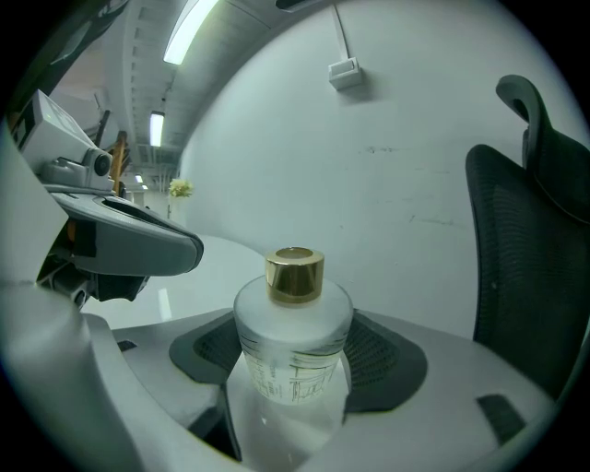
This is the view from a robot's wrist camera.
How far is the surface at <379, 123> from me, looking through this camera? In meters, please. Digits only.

0.245

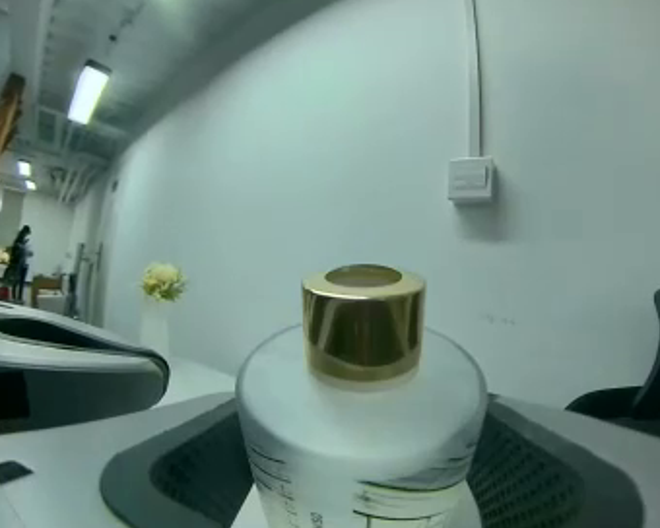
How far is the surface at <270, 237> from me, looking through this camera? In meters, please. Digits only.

0.940

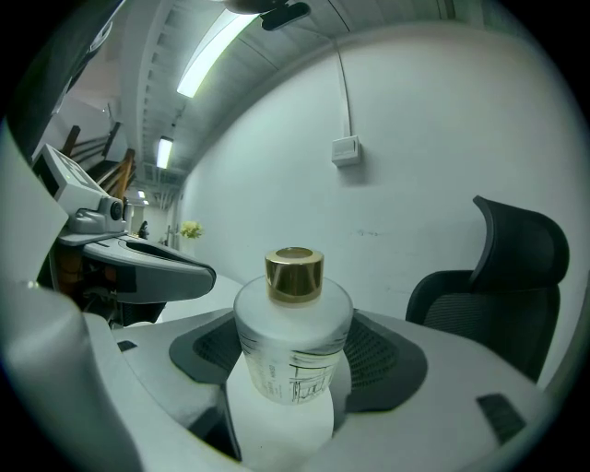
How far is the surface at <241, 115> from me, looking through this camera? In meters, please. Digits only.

1.090

